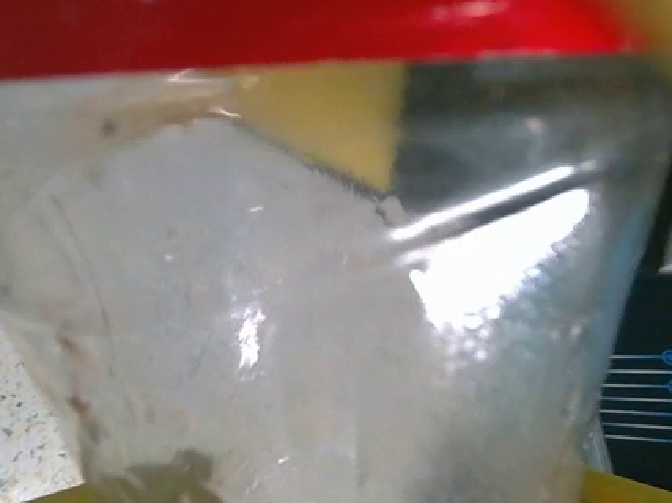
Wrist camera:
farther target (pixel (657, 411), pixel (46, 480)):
pixel (657, 411)
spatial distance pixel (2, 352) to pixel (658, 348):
0.59 metres
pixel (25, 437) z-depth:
0.20 metres
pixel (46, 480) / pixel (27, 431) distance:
0.02 metres
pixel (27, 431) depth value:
0.20 metres
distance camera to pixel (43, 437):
0.21 metres
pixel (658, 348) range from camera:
0.60 metres
